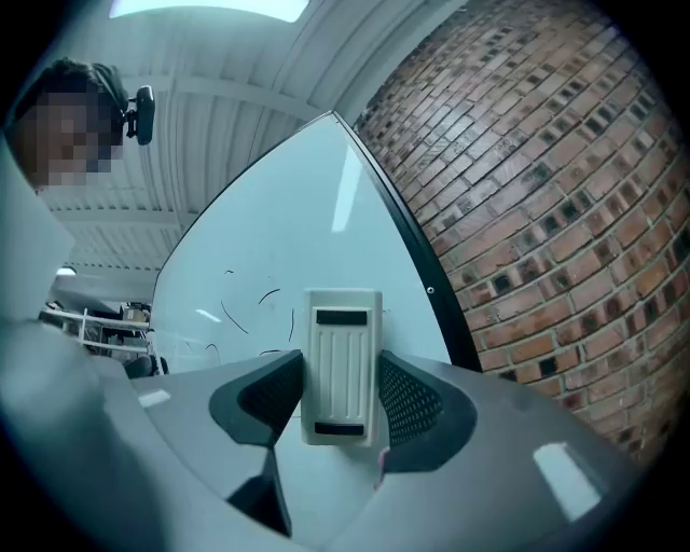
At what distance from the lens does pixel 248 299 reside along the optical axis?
196 mm

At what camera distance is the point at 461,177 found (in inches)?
15.50

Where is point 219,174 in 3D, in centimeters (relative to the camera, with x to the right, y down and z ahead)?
(-121.7, -96.2, 119.0)

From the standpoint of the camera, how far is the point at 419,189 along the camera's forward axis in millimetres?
526

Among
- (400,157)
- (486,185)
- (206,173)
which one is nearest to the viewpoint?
(486,185)

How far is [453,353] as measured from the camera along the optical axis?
0.330ft

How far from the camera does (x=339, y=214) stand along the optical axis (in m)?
0.180

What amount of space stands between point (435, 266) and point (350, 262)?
0.075 metres

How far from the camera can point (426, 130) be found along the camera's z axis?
47.2cm

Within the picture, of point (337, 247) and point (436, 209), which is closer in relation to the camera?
point (337, 247)

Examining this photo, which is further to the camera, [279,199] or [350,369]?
[279,199]

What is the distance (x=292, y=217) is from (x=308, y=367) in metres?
0.186

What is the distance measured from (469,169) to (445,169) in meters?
0.083

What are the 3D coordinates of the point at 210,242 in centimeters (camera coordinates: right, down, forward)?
(-31.4, -7.4, 31.2)

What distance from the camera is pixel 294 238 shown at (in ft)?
0.641

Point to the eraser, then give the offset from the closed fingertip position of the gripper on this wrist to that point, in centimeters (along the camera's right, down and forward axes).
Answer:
(342, 366), offset (0.5, 0.3, -1.6)

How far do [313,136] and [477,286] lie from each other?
0.542 m

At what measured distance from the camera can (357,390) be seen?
86 mm
